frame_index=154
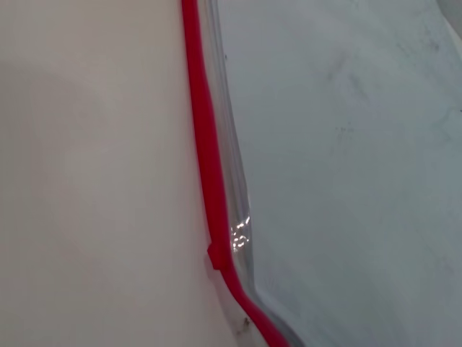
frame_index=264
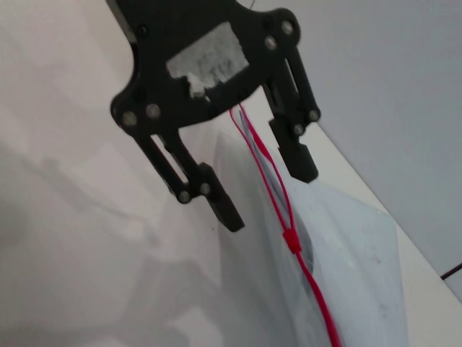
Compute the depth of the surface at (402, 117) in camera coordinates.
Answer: 0.415 m
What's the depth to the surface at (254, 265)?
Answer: 0.314 m
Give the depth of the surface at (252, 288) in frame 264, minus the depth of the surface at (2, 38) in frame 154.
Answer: 0.133 m
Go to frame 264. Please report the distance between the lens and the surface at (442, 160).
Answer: 0.395 m
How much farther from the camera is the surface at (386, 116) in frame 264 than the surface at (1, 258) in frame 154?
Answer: 0.288 m
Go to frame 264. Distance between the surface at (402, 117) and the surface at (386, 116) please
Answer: 0.016 m
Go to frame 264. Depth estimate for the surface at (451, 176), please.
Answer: 0.392 m
